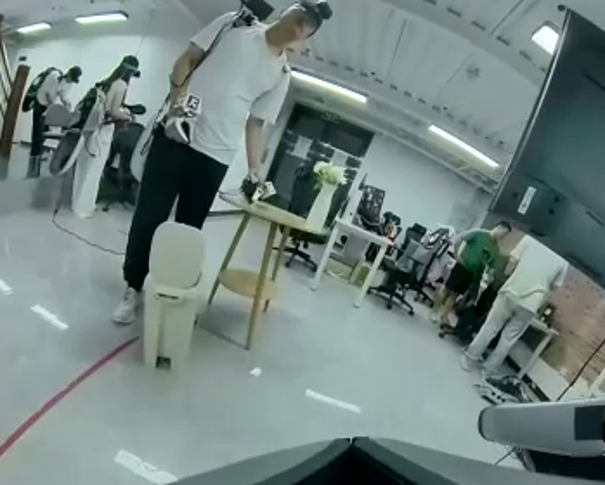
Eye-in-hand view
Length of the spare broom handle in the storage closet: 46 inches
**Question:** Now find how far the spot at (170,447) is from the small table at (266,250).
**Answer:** About 0.95 m.

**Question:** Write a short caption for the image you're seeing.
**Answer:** People wearing head-mounted gear and backpacks work in a bright room with tables, chairs and a white bin.

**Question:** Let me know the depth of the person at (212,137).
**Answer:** About 1.19 m.

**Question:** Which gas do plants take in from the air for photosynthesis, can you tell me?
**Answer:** Carbon dioxide

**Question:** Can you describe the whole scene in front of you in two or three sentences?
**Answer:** I see a bright indoor workspace with a glossy pale floor, ceiling lights and several people standing or leaning over their work. In the foreground, a person in a white T-shirt and dark trousers stands by a small wooden table, with a white bin with its lid up nearby. Office chairs, a white table and more people are in the background.

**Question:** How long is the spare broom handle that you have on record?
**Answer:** The spare broom handle is 46 inches long.

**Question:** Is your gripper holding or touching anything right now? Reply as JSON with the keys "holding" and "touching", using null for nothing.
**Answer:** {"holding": null, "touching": null}

